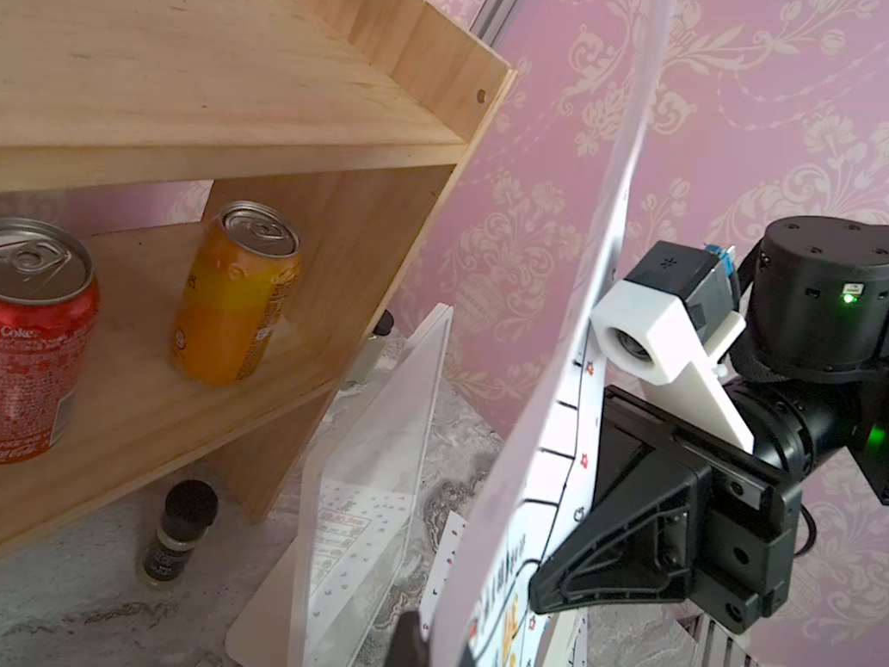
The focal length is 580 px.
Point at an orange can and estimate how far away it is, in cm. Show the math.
Pixel: (243, 270)
Opposite edges: (200, 379), (270, 208)
Span in pixels = √((270 - 200)² + (379 - 208)²) = 185 px
Actual span ≈ 12.0 cm
Depth = focal length × actual span / span in pixels = 580 × 12.0 / 185 = 37.6 cm
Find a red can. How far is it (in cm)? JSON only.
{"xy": [14, 313], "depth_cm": 25.2}
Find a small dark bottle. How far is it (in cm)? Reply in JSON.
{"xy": [191, 500], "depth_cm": 47.1}
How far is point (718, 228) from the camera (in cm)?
72.9
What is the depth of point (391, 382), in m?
0.40
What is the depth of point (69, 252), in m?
0.28
